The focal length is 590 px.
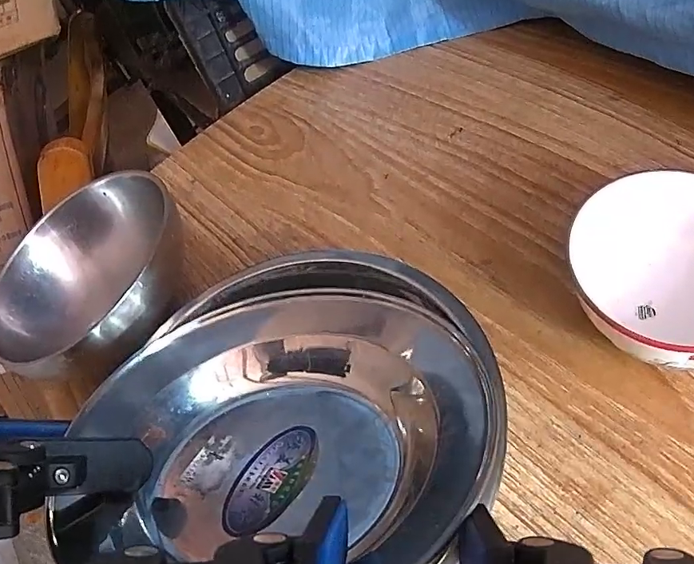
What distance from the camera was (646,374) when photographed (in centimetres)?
20.5

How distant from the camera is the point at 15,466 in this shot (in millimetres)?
134

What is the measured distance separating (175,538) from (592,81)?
32.6cm

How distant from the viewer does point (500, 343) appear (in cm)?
23.5

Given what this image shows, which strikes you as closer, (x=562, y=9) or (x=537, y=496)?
(x=537, y=496)

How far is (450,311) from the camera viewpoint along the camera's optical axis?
0.613 ft

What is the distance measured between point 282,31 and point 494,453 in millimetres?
340

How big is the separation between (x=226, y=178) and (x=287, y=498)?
24.6 cm

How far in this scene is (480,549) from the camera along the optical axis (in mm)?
99

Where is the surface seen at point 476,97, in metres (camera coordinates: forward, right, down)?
(0.345, 0.076, -0.114)

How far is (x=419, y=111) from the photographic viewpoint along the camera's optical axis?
35.2 cm

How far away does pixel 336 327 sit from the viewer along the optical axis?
0.206 m

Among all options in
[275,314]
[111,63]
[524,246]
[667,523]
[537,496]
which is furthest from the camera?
[111,63]

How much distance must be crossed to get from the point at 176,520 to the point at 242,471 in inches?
1.09

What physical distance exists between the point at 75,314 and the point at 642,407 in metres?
0.282

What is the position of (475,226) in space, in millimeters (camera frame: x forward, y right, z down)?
(279, 61, -27)

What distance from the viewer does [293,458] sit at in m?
0.183

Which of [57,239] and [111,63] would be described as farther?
[111,63]

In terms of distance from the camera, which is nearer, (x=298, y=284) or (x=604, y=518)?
(x=604, y=518)

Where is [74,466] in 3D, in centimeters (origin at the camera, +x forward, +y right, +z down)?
(17.1, -8.9, 5.6)

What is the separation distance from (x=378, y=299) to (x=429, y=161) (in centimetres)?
14.1

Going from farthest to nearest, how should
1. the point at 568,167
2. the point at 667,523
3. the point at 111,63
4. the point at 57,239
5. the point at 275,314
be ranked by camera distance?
the point at 111,63 > the point at 57,239 > the point at 568,167 > the point at 275,314 > the point at 667,523

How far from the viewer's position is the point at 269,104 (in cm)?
41.5
